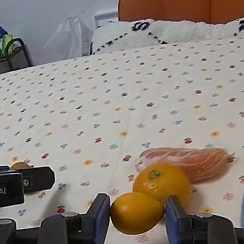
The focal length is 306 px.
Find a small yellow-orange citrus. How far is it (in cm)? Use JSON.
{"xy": [137, 212], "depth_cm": 13.4}
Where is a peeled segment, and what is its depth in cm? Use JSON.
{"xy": [184, 163], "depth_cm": 22.0}
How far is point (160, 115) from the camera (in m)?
0.316
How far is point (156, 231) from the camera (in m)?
0.200
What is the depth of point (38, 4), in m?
1.678
